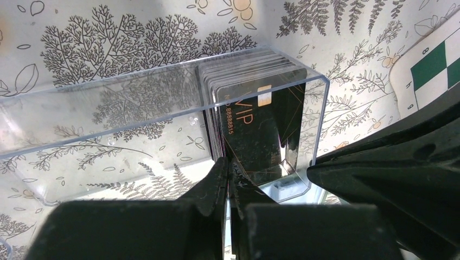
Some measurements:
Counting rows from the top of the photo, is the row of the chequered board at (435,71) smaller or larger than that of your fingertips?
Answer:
Smaller.
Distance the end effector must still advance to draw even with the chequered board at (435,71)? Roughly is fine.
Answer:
Roughly 116 mm.
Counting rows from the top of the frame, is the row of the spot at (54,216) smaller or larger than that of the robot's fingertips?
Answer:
Larger.
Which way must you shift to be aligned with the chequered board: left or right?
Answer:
Right.
